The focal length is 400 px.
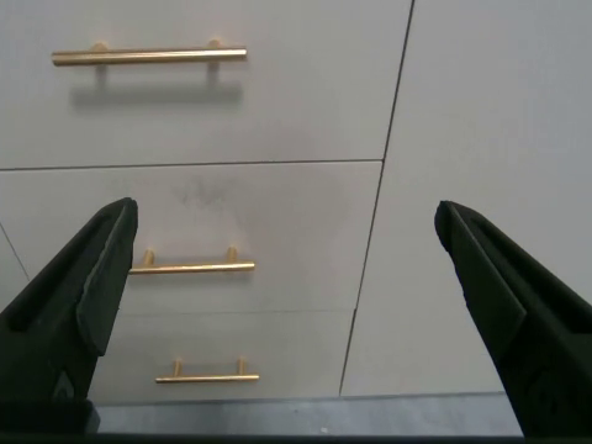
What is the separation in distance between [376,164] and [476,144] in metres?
0.098

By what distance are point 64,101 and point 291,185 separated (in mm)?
220

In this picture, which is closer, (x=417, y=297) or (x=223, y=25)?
(x=223, y=25)

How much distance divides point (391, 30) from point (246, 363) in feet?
1.609

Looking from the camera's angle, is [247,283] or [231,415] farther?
[231,415]

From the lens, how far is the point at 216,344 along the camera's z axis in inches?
22.48

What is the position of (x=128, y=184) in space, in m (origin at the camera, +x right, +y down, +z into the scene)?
(-0.166, -0.037, 0.384)

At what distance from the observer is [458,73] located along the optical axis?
357 millimetres

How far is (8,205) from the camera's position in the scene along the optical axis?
384 millimetres

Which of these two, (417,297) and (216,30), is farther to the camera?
(417,297)

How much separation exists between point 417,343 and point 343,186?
0.331 m

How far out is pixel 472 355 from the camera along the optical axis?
2.206 feet

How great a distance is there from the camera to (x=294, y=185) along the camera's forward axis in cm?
41.0

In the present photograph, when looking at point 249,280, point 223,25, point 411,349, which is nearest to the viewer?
point 223,25

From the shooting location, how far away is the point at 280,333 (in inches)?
22.46

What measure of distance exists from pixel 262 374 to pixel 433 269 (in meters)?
0.312

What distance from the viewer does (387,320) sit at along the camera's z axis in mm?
576

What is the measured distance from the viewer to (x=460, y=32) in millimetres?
334

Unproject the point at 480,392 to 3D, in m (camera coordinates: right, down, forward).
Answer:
(0.336, 0.314, 0.766)

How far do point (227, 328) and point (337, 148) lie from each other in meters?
0.302

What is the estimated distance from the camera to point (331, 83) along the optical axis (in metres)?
0.347

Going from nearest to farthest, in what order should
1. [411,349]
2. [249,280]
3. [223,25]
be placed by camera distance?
[223,25] → [249,280] → [411,349]

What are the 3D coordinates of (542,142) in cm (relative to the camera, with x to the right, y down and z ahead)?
(24.0, -7.8, 41.5)
